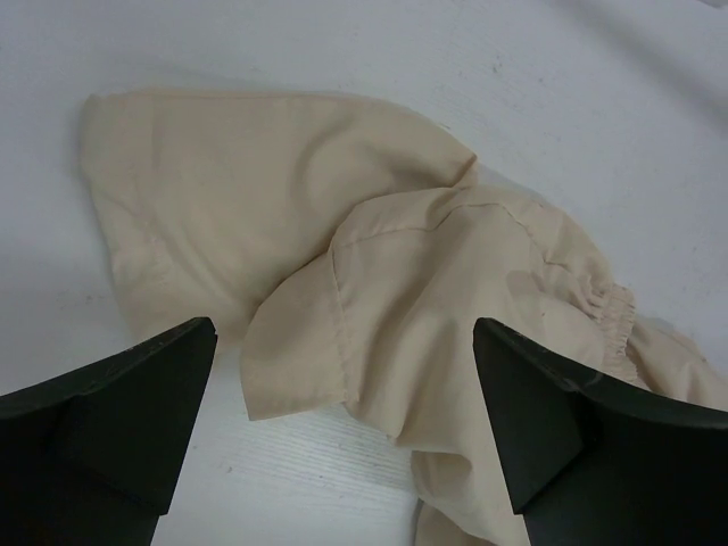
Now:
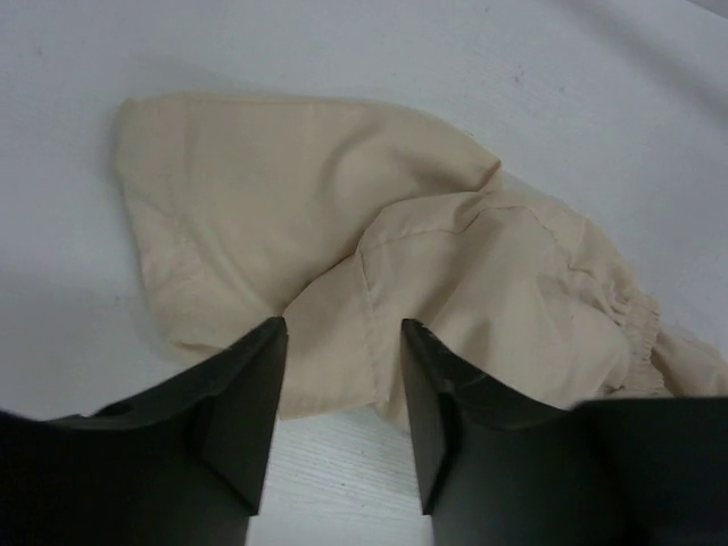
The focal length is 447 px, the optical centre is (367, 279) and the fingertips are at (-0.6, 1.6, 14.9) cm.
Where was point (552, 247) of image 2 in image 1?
[526, 242]
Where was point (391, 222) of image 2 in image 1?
[363, 220]
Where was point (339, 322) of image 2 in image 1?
[309, 322]
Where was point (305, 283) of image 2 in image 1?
[278, 281]
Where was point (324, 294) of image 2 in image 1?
[295, 293]
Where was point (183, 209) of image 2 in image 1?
[152, 208]
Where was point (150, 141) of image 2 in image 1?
[116, 139]
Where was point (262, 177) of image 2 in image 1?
[234, 174]
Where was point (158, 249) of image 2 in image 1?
[127, 249]
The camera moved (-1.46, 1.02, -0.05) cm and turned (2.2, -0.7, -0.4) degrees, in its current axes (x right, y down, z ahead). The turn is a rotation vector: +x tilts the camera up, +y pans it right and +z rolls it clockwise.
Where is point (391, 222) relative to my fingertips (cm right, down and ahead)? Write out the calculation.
Same point in image 1: (363, 220)
Lens distortion: small
Corrected for the turn = (363, 220) rotated by (-2.2, 0.7, 0.4) degrees = (369, 237)
Disparity in x = 369 - 391 = -22 px
Pixels from centre = 369 - 367 = 2 px
Depth = (focal length * move right - pixels from centre * move ahead) / disparity = (447 * (-1.46) - 2 * (-0.05)) / (-22) = (-652.62 - (-0.1)) / (-22) = -652.52 / (-22) = 29.7 cm
Right of the camera = (x - centre x) * depth / focal length = (391 - 367) * 29.7 / 447 = 1.6 cm
Down from the camera = (y - centre y) * depth / focal length = (222 - 279) * 29.7 / 447 = -3.8 cm
Offset = (right, down, depth) - fingertips = (1.6, -3.8, 29.7) - (-0.6, 1.6, 14.9) = (2.2, -5.4, 14.8) cm
Between the fingers? no
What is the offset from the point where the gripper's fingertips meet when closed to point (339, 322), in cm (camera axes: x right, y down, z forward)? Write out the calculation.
Same point in image 1: (309, 322)
Lens distortion: small
Corrected for the turn = (309, 322) rotated by (-2.2, 0.7, 0.4) degrees = (314, 339)
Disparity in x = 314 - 339 = -25 px
Pixels from centre = 314 - 367 = -53 px
Depth = (focal length * move right - pixels from centre * move ahead) / disparity = (447 * (-1.46) - (-53) * (-0.05)) / (-25) = (-652.62 - 2.65) / (-25) = -655.27 / (-25) = 26.2 cm
Right of the camera = (x - centre x) * depth / focal length = (339 - 367) * 26.2 / 447 = -1.6 cm
Down from the camera = (y - centre y) * depth / focal length = (322 - 279) * 26.2 / 447 = 2.5 cm
Offset = (right, down, depth) - fingertips = (-1.6, 2.5, 26.2) - (-0.6, 1.6, 14.9) = (-1.0, 0.9, 11.3) cm
Between the fingers? no
